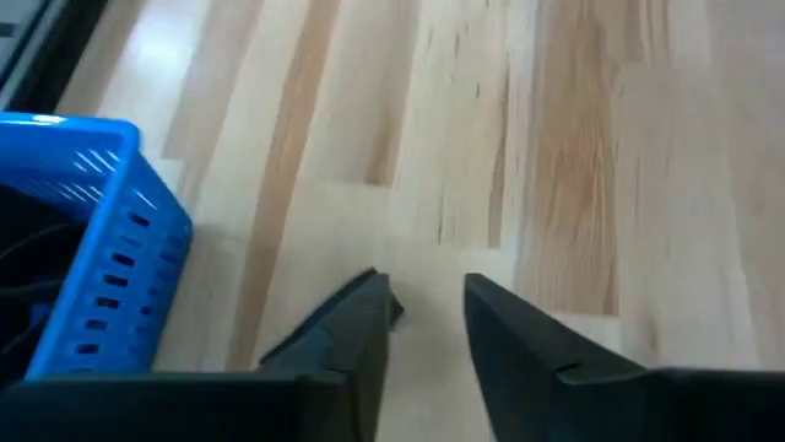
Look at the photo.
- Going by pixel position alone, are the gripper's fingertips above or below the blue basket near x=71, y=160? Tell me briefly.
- In the picture, the gripper's fingertips are below the blue basket near x=71, y=160.
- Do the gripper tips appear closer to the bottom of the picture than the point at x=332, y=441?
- No.
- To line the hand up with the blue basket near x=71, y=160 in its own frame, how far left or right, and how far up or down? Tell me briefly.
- It's 12.7 cm left and 2.9 cm up.
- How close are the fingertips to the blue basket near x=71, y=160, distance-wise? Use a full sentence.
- The gap from the gripper tips to the blue basket is around 13.7 cm.
